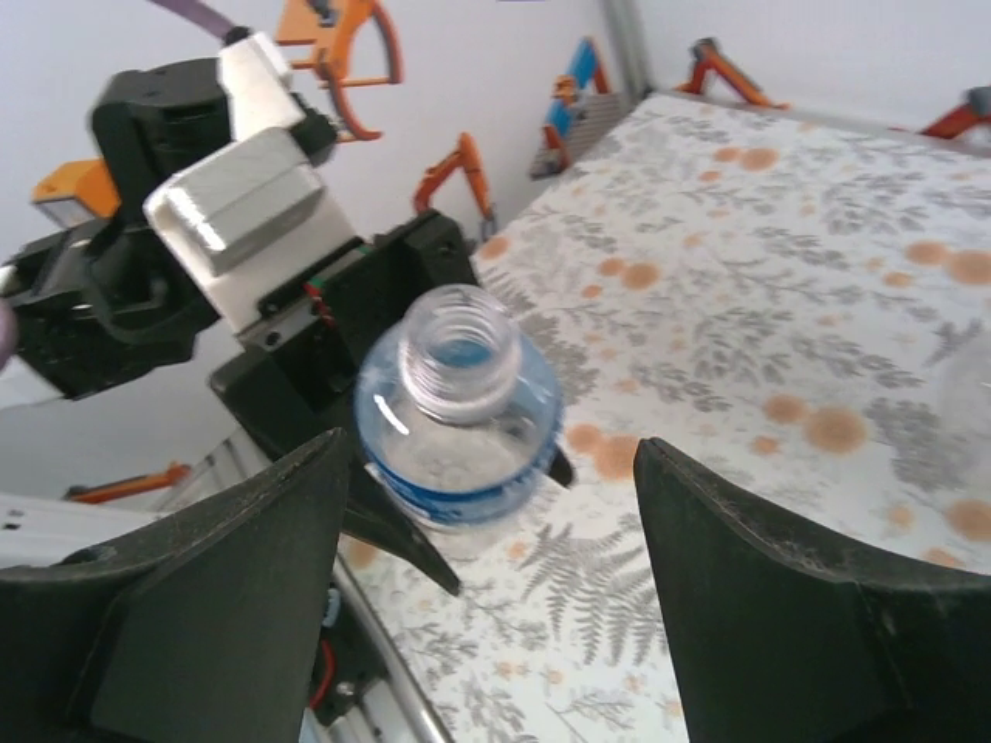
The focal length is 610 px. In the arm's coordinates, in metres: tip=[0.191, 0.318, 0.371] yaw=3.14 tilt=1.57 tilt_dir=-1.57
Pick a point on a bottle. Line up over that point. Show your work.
Bottle: pixel (459, 403)
Going straight down, the gripper lands at: (712, 719)
Offset right in the picture: about -0.008 m
Offset up in the picture: about 0.014 m
Picture right, in the arm's axes = (cos(yaw), sin(yaw)) = (cos(3.14), sin(3.14)) = (-1.000, 0.002)
Picture up, in the arm's axes = (-sin(yaw), cos(yaw)) = (-0.002, -1.000)
Move = offset right * picture right + offset up * picture up = -0.008 * (-1.000, 0.002) + 0.014 * (-0.002, -1.000) = (0.008, -0.014) m
Goal = tip + move = (0.191, 0.318) + (0.008, -0.014) = (0.199, 0.304) m
Distance to move = sqrt(0.008^2 + (-0.014)^2) = 0.016 m
Lined up before the move (within 0.02 m)? 0.016 < 0.02, so yes
